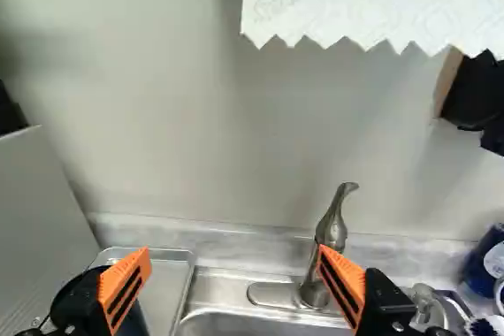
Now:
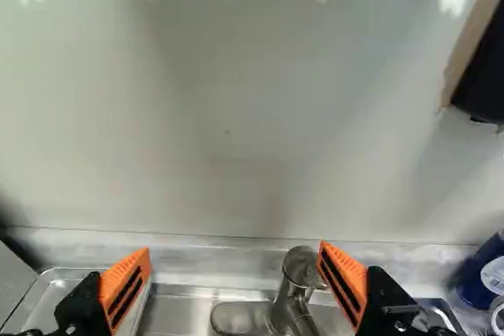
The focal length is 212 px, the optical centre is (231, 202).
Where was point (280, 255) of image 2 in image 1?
[308, 242]
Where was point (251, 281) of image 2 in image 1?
[280, 268]
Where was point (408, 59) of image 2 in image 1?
[405, 86]
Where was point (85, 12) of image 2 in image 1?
[193, 53]
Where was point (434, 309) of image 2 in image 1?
[446, 298]
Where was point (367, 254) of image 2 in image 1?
[383, 245]
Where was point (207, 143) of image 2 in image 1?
[258, 143]
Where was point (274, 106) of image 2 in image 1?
[310, 117]
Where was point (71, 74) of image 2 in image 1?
[172, 91]
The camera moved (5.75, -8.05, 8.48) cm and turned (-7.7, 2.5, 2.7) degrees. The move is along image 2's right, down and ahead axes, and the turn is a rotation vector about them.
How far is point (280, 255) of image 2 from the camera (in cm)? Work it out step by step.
In image 1: (308, 242)
Lens distortion: small
Without the rotation = (308, 242) rotated by (7.7, -2.5, -2.7) degrees = (298, 209)
Disparity in y = 209 - 255 = -46 px
Pixels from centre = 209 - 202 = 7 px
Depth = (focal length × move down - pixels from centre × move ahead) / disparity = (212 × (-8.05) - 7 × 8.48) / (-46) = (-1706.6 - 59.36) / (-46) = -1765.96 / (-46) = 38.4 cm
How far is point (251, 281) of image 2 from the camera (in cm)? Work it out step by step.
In image 1: (280, 268)
Lens distortion: small
Without the rotation = (280, 268) rotated by (7.7, -2.5, -2.7) degrees = (271, 235)
Disparity in y = 235 - 281 = -46 px
Pixels from centre = 235 - 202 = 33 px
Depth = (focal length × move down - pixels from centre × move ahead) / disparity = (212 × (-8.05) - 33 × 8.48) / (-46) = (-1706.6 - 279.84) / (-46) = -1986.44 / (-46) = 43.2 cm
